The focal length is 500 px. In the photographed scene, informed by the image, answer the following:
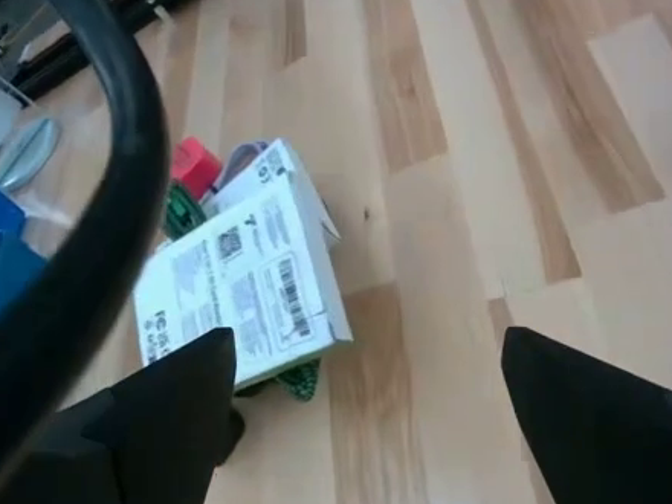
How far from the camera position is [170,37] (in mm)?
553

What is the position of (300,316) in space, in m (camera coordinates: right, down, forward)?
(-0.015, 0.027, 0.207)

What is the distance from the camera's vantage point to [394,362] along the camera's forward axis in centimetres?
25.0

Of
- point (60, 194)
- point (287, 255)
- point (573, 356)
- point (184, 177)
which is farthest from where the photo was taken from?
point (60, 194)

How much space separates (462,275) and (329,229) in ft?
0.235

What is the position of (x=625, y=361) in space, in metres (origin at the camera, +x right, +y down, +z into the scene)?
(0.118, 0.045, 0.202)

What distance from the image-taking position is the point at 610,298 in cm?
21.5

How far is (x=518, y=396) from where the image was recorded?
0.100m

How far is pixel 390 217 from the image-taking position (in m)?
0.293

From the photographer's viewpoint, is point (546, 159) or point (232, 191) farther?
point (232, 191)

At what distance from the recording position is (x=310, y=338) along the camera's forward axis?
0.202 meters

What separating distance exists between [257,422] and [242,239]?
0.109 meters

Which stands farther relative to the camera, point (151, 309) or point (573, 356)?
point (151, 309)

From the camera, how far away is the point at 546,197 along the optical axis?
251mm

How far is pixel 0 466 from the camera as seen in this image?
0.038m

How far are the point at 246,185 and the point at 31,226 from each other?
34.8cm

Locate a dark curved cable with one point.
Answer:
(98, 214)
